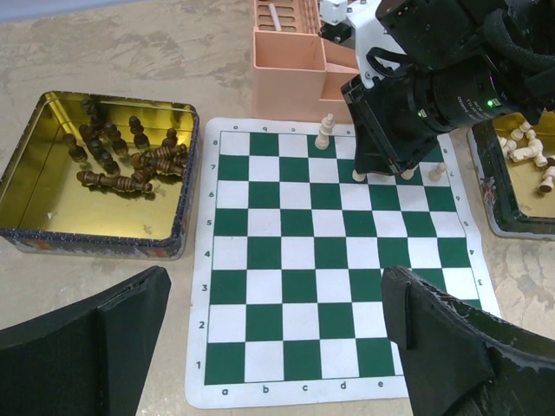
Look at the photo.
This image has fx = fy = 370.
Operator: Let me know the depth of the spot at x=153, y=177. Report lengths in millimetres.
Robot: Its depth is about 441 mm.
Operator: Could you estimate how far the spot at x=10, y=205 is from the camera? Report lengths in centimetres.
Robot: The camera is 37.7 cm from the spot at x=10, y=205.
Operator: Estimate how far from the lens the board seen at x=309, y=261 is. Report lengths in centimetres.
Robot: It's 40.7 cm away.
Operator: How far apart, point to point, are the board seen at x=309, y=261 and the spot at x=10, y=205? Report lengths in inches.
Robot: I'd say 11.9 in.
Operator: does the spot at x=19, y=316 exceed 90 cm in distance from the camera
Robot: No
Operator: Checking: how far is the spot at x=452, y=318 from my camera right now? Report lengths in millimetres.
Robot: The camera is 89 mm from the spot at x=452, y=318.
